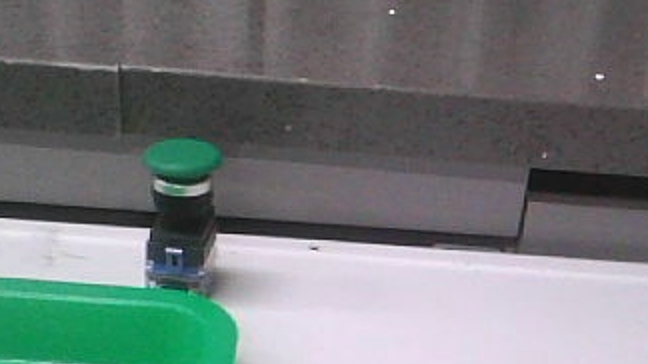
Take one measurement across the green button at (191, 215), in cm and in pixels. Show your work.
Physical span ≈ 2.9 cm
Edge pixels: (155, 215), (215, 215)
Span in pixels = 215 - 155 = 60 px
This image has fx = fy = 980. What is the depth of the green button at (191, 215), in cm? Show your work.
Depth = focal length × physical span / span in pixels = 980 × 2.9 / 60 = 47.4 cm
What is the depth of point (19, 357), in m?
0.43
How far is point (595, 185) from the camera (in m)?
0.55
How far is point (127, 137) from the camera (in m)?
0.53
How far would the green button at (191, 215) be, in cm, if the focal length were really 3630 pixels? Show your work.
Depth = focal length × physical span / span in pixels = 3630 × 2.9 / 60 = 175.4 cm
